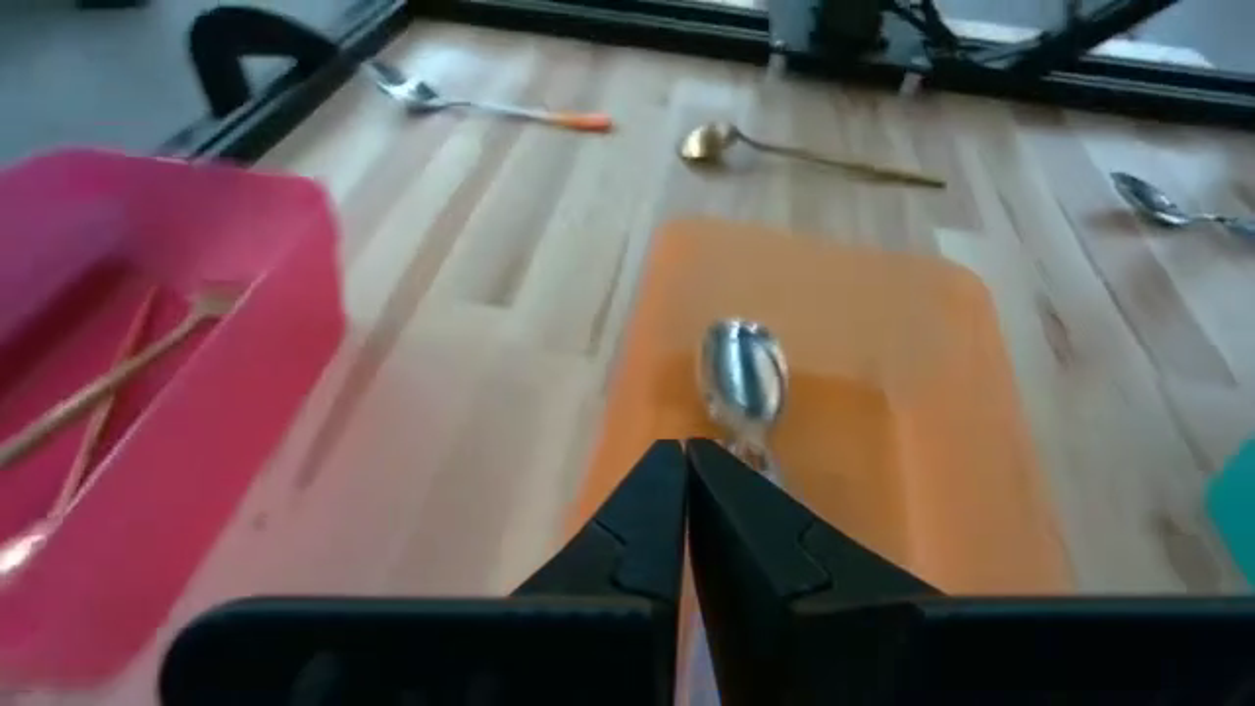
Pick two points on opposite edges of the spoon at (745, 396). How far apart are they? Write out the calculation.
Actual size ≈ 3.4 cm
Edge pixels: (702, 396), (785, 396)
Size in pixels = 785 − 702 = 83 px
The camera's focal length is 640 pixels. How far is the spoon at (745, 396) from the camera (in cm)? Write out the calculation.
Depth = focal length × actual size / size in pixels = 640 × 3.4 / 83 = 26.2 cm
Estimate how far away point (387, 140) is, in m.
0.408
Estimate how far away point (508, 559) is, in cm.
22.4
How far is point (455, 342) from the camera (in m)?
0.293
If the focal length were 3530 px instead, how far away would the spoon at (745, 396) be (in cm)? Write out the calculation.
Depth = focal length × actual size / size in pixels = 3530 × 3.4 / 83 = 144.6 cm
